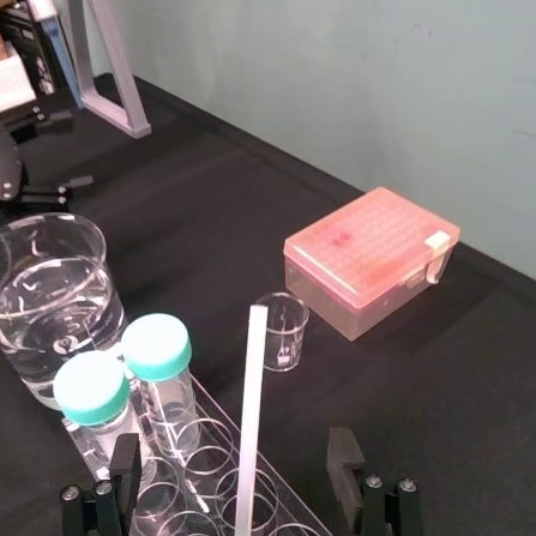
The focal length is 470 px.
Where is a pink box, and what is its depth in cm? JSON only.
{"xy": [359, 263], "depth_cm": 35.7}
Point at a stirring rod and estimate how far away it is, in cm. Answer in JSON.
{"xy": [257, 323], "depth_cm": 18.3}
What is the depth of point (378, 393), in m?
0.338
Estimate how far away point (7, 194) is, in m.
0.371
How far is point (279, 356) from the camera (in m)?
0.343
